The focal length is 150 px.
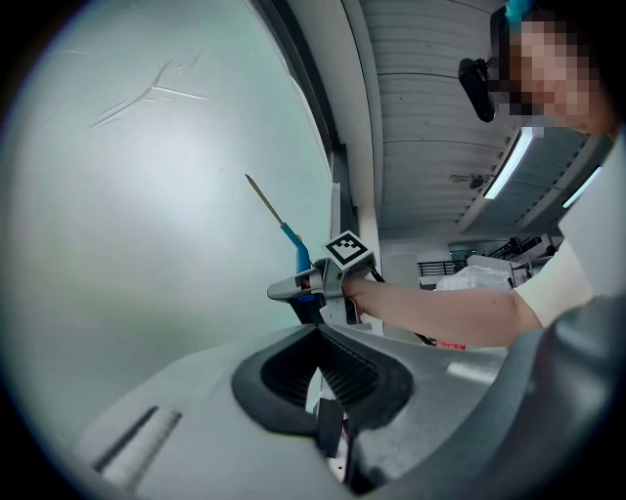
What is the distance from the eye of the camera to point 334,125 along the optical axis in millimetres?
1004

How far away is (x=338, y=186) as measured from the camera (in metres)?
0.965

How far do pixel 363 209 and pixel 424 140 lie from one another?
1155 mm

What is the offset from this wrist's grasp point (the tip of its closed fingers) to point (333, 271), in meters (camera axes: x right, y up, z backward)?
(0.020, 0.023, -0.108)

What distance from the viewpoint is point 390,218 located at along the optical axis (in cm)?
256.7

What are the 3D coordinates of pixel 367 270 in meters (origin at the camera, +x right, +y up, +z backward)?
(0.096, -0.036, -0.258)

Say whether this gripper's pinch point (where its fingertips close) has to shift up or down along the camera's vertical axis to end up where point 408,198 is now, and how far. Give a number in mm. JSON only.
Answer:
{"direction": "up", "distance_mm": 891}

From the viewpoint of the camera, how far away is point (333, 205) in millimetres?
904

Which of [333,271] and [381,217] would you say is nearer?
[333,271]

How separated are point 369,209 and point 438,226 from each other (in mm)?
1959

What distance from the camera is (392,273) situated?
1.533 meters

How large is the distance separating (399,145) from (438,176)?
0.802m

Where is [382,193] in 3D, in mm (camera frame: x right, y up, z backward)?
(1043, 877, -2046)

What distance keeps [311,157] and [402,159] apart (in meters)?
1.547

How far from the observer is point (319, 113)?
0.879 meters

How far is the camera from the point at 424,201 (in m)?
2.032

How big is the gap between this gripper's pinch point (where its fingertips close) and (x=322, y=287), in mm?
117

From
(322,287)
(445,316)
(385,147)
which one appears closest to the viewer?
(445,316)

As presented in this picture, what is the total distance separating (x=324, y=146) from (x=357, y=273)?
1.284 m

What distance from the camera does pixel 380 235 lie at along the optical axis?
2.980 metres

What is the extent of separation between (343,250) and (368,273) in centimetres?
7.7

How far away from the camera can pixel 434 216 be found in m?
2.313

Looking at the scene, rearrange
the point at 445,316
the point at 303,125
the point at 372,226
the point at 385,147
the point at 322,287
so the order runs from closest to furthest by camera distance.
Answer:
the point at 445,316, the point at 322,287, the point at 303,125, the point at 385,147, the point at 372,226

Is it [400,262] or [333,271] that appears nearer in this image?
[333,271]

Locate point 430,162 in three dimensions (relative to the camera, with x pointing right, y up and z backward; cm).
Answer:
(144.8, 110.7, -138.8)

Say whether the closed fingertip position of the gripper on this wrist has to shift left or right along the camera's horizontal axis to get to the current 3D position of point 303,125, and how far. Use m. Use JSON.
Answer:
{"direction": "left", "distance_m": 0.051}
